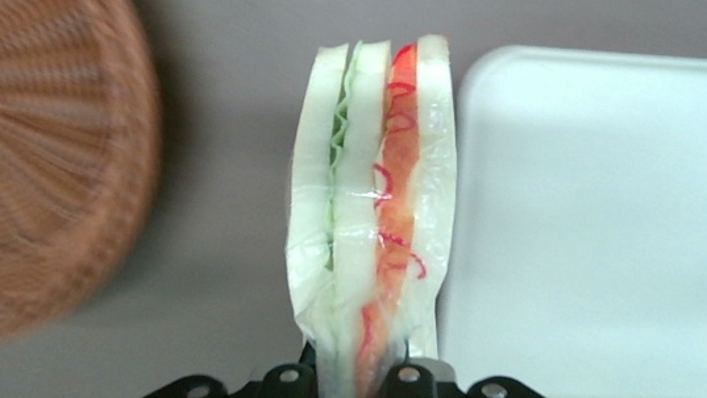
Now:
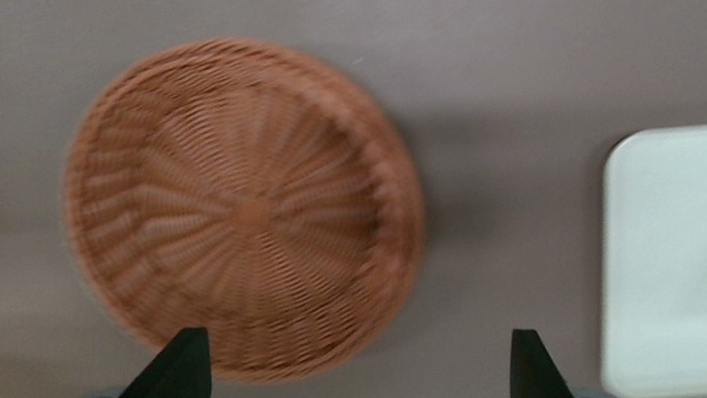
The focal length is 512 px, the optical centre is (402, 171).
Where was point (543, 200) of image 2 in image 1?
hidden
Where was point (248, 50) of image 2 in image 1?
out of view
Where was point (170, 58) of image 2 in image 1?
out of view
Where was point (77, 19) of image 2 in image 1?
out of view
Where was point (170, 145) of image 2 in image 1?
out of view
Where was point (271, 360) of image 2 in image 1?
out of view
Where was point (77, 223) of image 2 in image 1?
out of view
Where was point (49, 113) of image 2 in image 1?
out of view
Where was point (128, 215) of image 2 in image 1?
out of view
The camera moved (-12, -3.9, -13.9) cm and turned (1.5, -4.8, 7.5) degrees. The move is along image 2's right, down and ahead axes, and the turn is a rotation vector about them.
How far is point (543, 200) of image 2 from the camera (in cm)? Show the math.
Match in image 1: hidden, so can't triangulate
Depth ≈ 46.0 cm
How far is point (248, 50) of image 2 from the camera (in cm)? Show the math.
Match in image 1: out of view, so can't triangulate
Depth ≈ 37.7 cm
